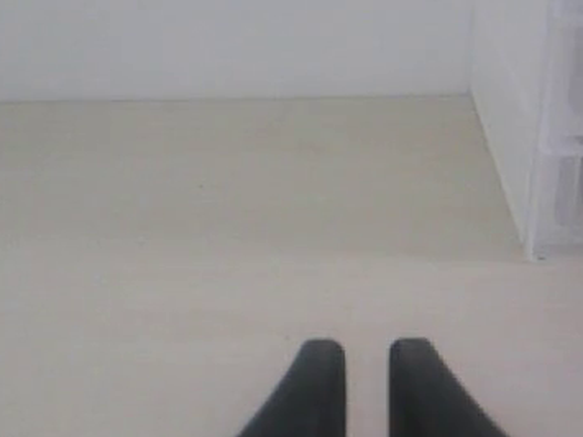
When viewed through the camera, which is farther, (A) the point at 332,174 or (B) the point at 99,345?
(A) the point at 332,174

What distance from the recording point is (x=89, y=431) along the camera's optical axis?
37.3cm

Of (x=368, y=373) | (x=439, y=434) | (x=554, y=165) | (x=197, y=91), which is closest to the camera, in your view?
(x=439, y=434)

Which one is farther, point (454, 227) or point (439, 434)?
point (454, 227)

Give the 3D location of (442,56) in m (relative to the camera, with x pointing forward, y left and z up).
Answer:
(0.651, -0.123, 0.132)

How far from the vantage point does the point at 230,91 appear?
681 millimetres

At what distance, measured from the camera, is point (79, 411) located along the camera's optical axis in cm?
38.3

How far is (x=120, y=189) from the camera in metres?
0.561

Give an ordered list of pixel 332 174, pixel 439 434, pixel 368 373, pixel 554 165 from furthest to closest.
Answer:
1. pixel 332 174
2. pixel 554 165
3. pixel 368 373
4. pixel 439 434

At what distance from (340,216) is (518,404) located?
0.189 meters

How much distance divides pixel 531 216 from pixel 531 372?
0.344 feet

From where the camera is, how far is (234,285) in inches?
18.08

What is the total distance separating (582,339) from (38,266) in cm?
30.7

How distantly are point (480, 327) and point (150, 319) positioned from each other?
17.4 cm

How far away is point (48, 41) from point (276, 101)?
0.185 metres

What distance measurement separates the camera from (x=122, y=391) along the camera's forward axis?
1.286 ft

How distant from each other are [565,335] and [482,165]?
18.9 centimetres

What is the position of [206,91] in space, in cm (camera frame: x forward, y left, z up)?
(68.3, 7.0, 10.6)

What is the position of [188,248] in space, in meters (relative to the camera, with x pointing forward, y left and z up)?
(0.495, 0.062, -0.018)

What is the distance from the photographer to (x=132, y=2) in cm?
64.5

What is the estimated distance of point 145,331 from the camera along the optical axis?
43.0 cm

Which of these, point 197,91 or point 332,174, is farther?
point 197,91

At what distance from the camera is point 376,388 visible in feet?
1.252
